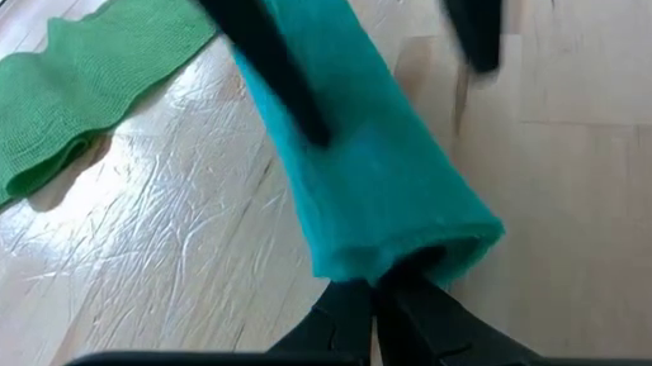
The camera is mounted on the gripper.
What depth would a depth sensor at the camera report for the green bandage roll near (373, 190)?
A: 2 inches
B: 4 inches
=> B: 4 inches
